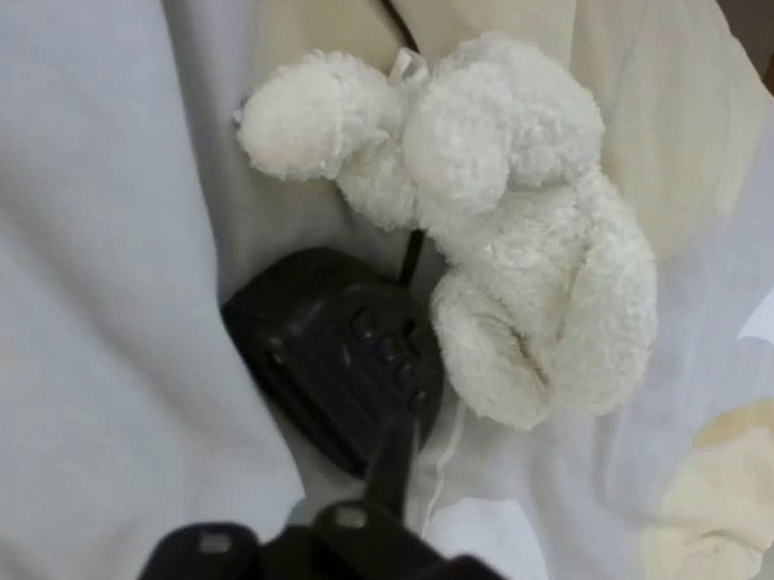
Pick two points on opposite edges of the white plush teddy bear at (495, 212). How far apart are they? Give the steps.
True size ≈ 16.6 cm
Edges: (360, 60), (641, 375)
Apparent size = √((641 - 360)² + (375 - 60)²) = 422 px
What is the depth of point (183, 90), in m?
0.25
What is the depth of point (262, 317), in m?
0.27
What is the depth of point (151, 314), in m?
0.25
